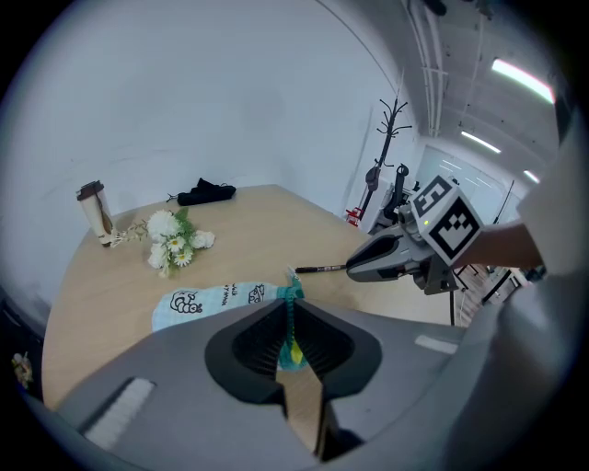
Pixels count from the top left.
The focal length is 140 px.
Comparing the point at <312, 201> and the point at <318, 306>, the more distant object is the point at <312, 201>.
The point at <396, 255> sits 15.8 cm from the camera.
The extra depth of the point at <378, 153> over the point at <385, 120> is 33.5 cm.
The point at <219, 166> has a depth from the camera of 59.5 cm.
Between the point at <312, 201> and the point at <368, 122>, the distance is 113.2 cm.
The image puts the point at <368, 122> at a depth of 115.8 cm.
